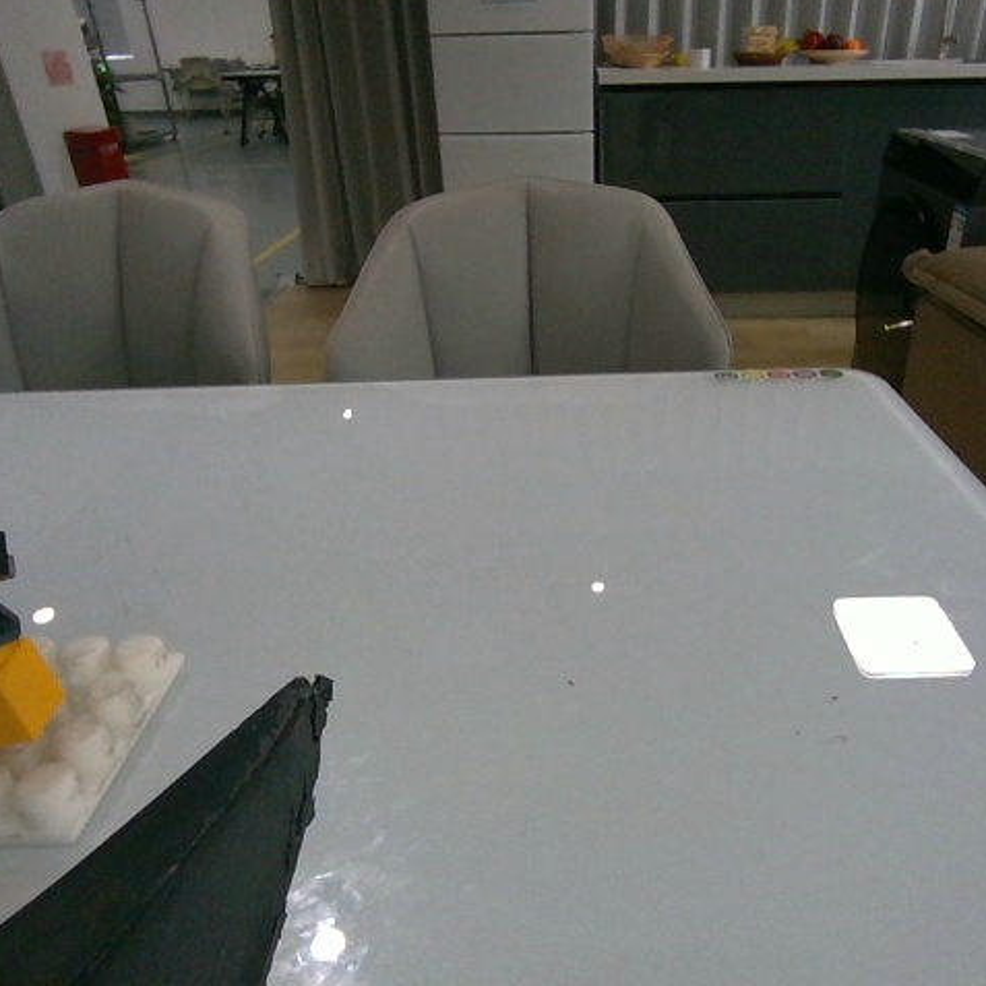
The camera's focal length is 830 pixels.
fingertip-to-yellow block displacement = 248 mm to the left, 180 mm down, 182 mm forward
